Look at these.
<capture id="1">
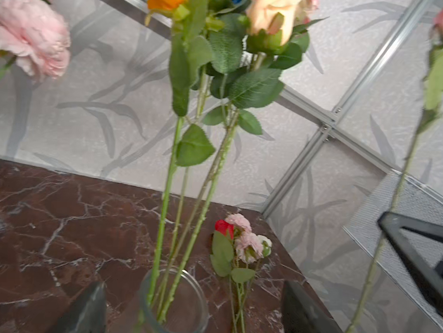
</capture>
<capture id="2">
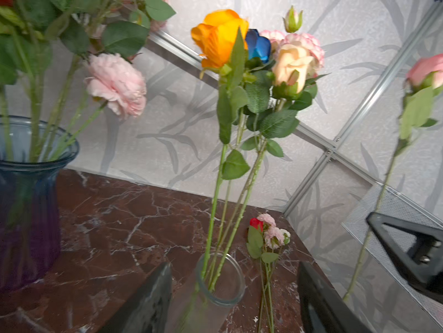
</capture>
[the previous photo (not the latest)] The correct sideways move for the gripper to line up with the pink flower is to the left.
